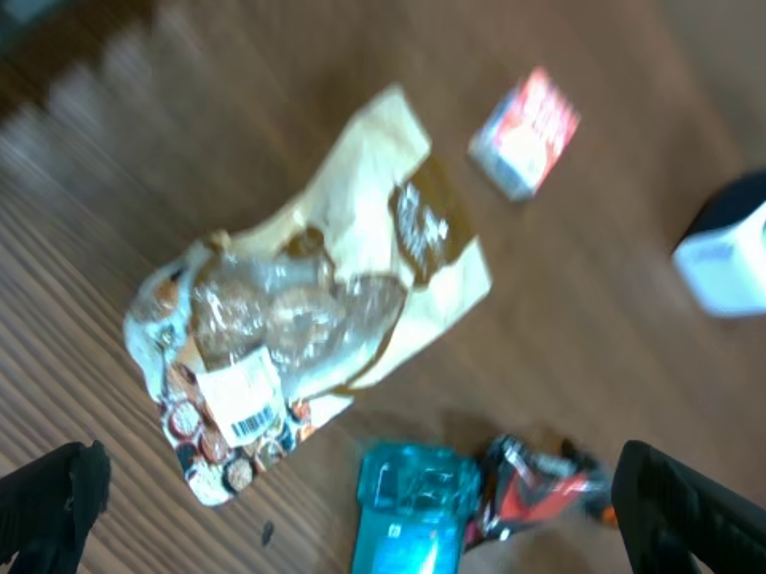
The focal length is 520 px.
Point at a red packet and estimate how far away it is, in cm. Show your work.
Pixel: (517, 145)
Opposite edges: (493, 180), (561, 93)
Size in the image = √((561 − 493)² + (180 − 93)²) = 110 px
Actual size ≈ 8.2 cm
Distance = focal length × actual size / size in the image = 520 × 8.2 / 110 = 38.8 cm
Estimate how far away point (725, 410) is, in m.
0.491
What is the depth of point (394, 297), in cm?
30.1
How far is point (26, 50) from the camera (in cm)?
25.6
